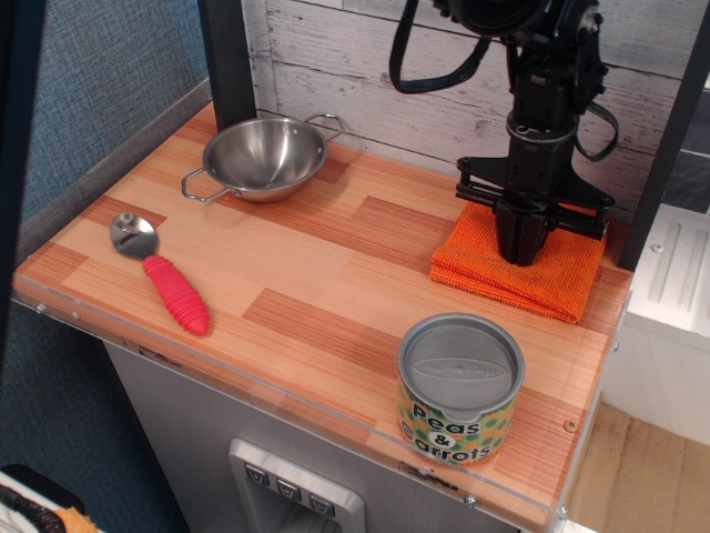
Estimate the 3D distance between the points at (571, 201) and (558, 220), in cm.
2.3
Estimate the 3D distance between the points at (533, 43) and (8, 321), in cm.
27.5
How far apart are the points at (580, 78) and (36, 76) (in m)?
0.29
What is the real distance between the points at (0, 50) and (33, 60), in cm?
0.7
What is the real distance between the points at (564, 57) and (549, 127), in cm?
4.7
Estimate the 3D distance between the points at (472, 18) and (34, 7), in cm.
20.5
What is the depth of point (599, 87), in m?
0.40
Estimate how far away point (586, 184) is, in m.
0.43
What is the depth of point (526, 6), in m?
0.29
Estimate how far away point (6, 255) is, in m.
0.17
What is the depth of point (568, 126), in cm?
39.9
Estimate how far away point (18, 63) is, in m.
0.15
